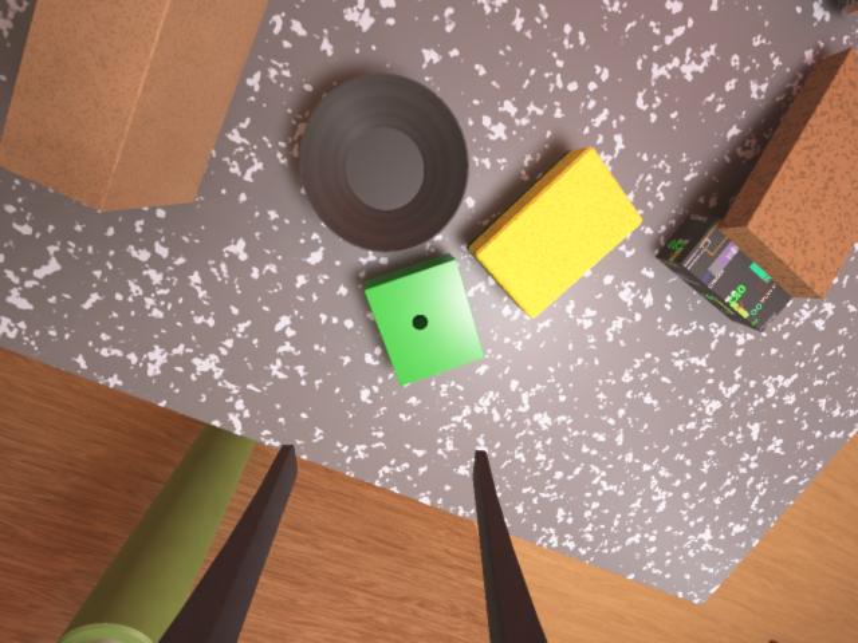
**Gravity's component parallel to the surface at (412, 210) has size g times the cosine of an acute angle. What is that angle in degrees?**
Approximately 52°.

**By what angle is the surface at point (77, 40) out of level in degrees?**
Approximately 0°.

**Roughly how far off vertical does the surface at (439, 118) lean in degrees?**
Approximately 47°.

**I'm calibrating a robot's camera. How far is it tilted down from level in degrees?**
Approximately 70°.

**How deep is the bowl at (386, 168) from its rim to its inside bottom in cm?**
Approximately 2.4cm.

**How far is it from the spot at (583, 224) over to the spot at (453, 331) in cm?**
Approximately 12.4cm.

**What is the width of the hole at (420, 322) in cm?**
Approximately 1.2cm.

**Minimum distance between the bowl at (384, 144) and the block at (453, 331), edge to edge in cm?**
Approximately 1.7cm.

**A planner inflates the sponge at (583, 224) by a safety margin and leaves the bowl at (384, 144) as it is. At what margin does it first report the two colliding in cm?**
Approximately 2.8cm.

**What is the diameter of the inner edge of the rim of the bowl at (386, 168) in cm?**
Approximately 11.1cm.

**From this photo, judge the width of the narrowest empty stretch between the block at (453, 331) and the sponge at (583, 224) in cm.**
Approximately 1.5cm.

